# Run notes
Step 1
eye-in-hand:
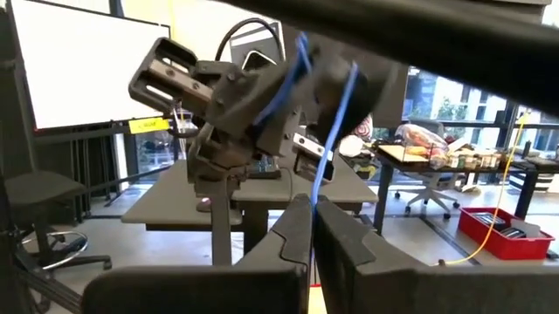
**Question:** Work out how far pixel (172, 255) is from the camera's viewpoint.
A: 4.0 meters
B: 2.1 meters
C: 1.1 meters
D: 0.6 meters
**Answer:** B

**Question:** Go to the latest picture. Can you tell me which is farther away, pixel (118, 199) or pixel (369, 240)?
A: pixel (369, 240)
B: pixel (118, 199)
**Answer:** B

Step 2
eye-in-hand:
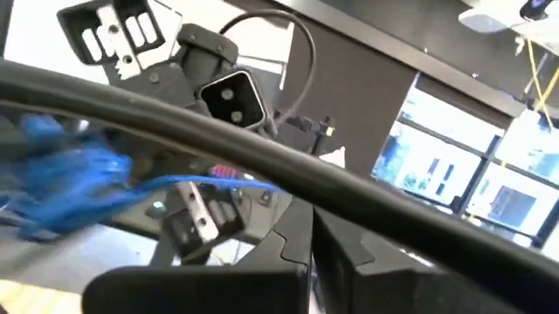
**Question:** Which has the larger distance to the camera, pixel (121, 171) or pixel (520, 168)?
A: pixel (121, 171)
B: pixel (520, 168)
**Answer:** B

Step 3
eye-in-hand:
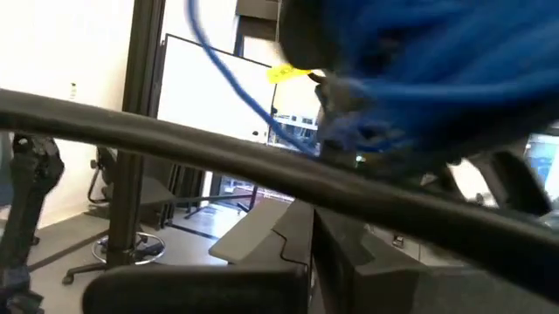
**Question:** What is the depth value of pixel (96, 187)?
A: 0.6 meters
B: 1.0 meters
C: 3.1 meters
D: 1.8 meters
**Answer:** D

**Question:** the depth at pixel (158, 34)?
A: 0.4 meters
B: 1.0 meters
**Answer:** A

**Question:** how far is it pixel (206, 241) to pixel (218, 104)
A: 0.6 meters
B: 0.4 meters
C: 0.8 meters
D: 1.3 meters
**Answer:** D

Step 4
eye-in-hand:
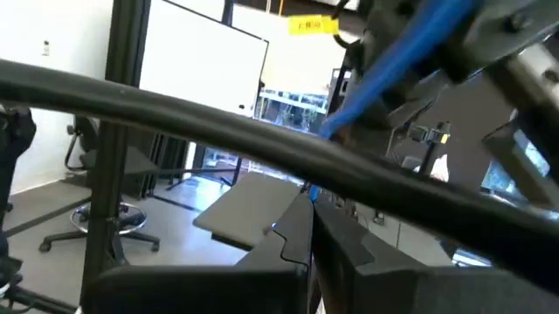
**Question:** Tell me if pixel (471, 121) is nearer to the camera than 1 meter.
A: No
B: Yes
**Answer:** A

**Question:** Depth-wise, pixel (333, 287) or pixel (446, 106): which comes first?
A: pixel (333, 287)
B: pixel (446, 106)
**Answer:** A

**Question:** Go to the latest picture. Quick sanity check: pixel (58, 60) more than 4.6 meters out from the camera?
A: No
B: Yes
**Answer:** A

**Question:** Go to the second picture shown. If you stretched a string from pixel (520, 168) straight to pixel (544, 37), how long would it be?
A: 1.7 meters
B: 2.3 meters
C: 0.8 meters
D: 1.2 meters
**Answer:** A

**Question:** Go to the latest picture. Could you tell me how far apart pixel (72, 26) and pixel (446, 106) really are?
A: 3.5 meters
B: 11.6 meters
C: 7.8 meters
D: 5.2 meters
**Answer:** A

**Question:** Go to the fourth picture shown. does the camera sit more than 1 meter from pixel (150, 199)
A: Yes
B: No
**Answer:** A

